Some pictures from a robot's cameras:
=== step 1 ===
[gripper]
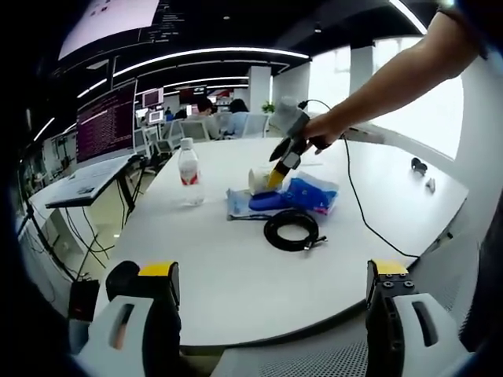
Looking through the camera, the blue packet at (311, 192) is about 0.411 m away.
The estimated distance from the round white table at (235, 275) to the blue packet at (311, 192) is 0.267 m.
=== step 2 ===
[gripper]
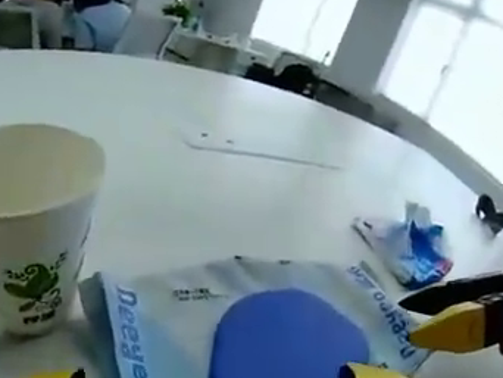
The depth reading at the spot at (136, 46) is 1.703 m.
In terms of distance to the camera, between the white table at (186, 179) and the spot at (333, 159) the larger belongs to the spot at (333, 159).
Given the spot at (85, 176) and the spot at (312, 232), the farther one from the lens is the spot at (312, 232).
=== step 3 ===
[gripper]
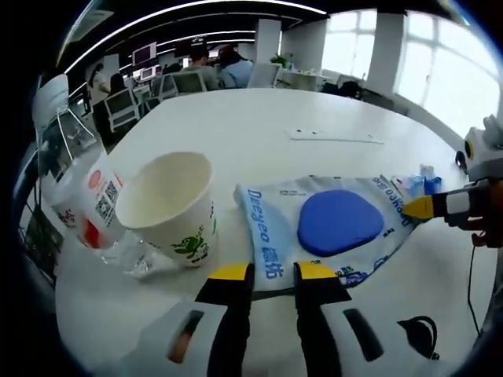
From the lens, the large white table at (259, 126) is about 0.350 m away.
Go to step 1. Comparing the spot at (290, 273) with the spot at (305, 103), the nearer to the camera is the spot at (290, 273).
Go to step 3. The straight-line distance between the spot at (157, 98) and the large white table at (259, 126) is 2.372 m.
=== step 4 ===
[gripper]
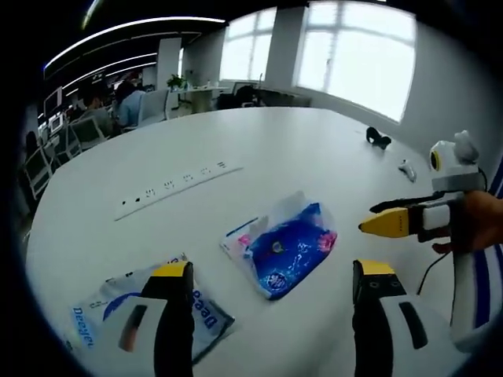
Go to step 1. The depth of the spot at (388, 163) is 0.873 m.
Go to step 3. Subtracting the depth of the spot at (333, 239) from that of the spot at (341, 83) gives 1.924 m.
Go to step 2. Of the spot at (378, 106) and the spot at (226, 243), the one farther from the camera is the spot at (378, 106).
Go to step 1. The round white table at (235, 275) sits 0.250 m from the camera.
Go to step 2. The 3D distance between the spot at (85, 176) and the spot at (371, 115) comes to 2.574 m.
